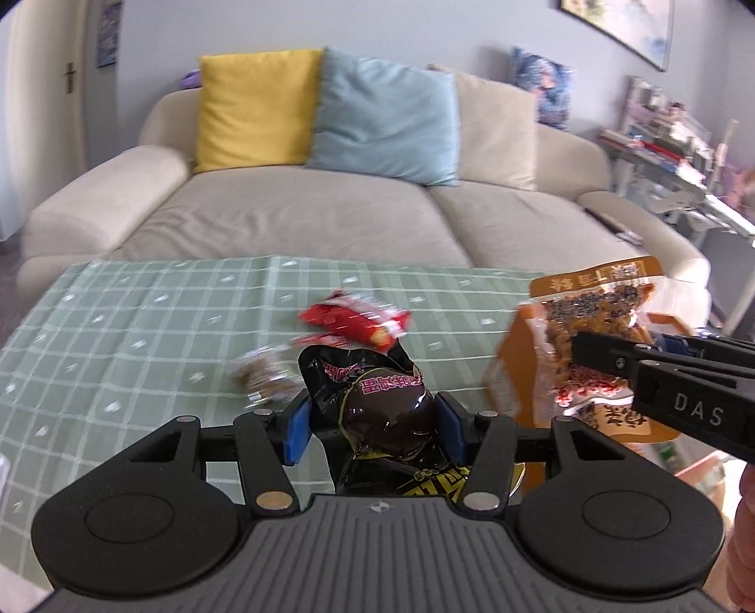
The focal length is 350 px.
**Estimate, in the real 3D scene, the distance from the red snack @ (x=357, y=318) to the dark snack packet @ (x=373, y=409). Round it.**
~0.30 m.

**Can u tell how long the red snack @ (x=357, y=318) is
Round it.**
~0.12 m.

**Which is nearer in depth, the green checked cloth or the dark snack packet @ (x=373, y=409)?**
The dark snack packet.

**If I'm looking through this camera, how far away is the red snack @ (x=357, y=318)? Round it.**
~0.42 m.

